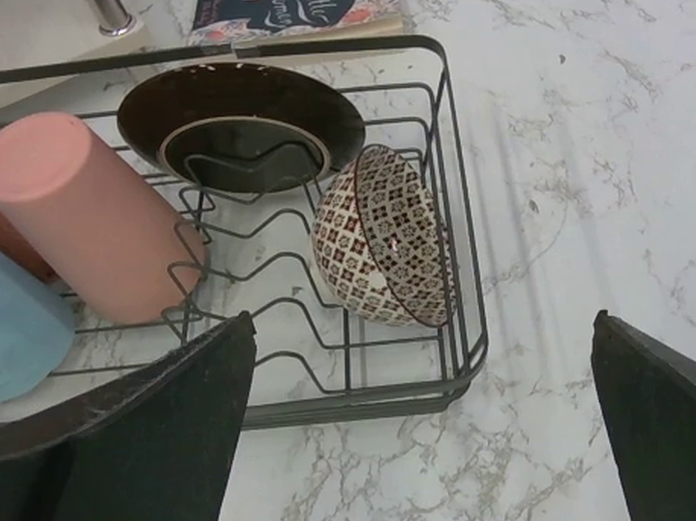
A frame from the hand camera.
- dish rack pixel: (x=99, y=66)
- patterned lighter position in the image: Can't see any patterned lighter.
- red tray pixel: Not in the image.
